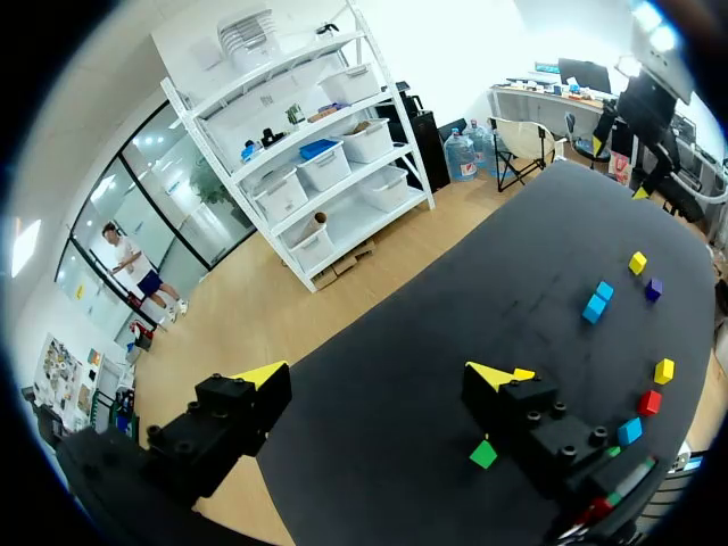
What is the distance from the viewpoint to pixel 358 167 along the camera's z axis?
4.549ft

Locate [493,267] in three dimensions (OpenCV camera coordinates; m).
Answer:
(0.226, -0.019, 0.420)

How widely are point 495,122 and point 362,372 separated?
1.694 metres

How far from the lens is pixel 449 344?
1.188 ft

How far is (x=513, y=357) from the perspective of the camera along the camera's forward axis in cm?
30.4

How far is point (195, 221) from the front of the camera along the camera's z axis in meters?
2.236

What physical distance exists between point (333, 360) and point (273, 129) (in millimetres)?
1582

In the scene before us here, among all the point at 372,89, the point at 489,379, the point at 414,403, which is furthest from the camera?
the point at 372,89

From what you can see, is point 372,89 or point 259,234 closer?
point 372,89

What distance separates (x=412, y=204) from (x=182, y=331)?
2.778 metres

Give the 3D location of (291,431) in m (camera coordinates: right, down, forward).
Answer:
(-0.148, 0.273, 0.344)

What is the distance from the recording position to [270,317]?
1.641m

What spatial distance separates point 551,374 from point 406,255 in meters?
1.333

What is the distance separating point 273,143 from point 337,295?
104.8cm

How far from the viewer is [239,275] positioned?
7.215 ft

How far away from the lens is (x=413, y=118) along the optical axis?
145.1 cm

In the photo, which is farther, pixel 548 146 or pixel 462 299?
pixel 548 146

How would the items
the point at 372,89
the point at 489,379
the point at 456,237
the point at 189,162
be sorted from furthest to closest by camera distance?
the point at 189,162, the point at 456,237, the point at 372,89, the point at 489,379

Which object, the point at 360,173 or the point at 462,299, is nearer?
the point at 462,299

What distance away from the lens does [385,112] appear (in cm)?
149.1

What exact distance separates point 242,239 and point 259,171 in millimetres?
1603

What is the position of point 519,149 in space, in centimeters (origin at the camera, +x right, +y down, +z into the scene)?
(99.3, -88.6, 125.7)

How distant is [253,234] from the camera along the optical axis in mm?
2709
